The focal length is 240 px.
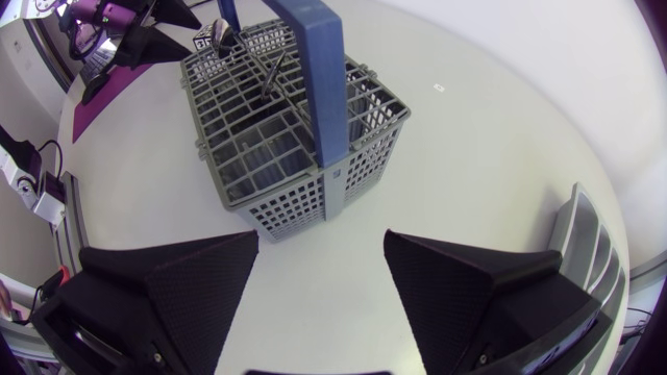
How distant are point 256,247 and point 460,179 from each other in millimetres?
266

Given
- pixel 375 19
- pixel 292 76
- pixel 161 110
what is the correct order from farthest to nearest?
pixel 375 19
pixel 161 110
pixel 292 76

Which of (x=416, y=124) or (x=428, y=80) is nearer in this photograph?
(x=416, y=124)

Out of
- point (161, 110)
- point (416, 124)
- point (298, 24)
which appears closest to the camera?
point (298, 24)

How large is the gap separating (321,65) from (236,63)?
16.7 cm

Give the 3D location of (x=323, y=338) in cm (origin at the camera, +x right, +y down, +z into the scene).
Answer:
(0.0, 16.0, 19.4)

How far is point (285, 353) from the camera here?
185 millimetres

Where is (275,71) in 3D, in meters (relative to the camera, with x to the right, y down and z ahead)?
(-0.042, -0.091, 0.190)

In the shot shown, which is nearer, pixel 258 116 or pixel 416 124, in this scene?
pixel 258 116

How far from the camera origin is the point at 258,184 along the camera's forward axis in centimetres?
14.7

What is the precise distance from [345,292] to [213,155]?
0.17 metres

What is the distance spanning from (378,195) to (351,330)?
5.96 inches

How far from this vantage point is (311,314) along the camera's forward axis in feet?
0.68

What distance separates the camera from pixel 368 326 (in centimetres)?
19.8

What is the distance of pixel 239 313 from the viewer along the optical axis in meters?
0.20

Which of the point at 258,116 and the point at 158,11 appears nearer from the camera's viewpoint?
the point at 258,116

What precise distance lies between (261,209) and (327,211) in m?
0.08

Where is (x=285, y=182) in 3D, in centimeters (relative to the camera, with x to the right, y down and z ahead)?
(-2.4, 0.4, 14.5)

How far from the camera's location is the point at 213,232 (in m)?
0.25

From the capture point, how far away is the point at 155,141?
31.8 centimetres

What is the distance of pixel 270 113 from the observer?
0.575 feet

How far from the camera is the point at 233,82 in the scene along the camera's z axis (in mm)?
191
